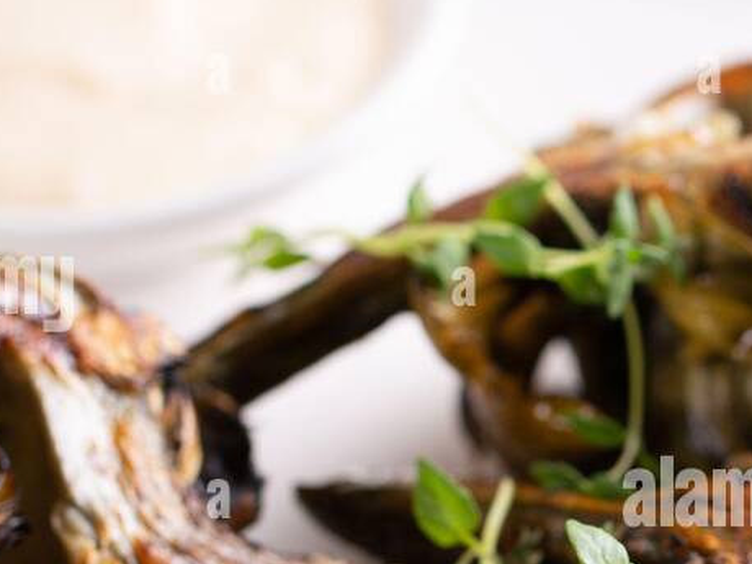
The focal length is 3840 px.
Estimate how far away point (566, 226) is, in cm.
38.0
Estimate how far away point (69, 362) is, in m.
0.354
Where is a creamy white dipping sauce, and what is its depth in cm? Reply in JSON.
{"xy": [56, 33], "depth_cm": 42.6}
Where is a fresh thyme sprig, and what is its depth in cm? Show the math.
Position in the image: (551, 264)
Opposite edges: (252, 232), (643, 350)
Apparent size = √((643 − 252)² + (350 − 232)²) = 408 px
True size ≈ 3.9 cm
Distance from the camera = focal length × true size ÷ apparent size = 3840 × 3.9 ÷ 408 = 36.7 cm
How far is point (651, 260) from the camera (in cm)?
37.0
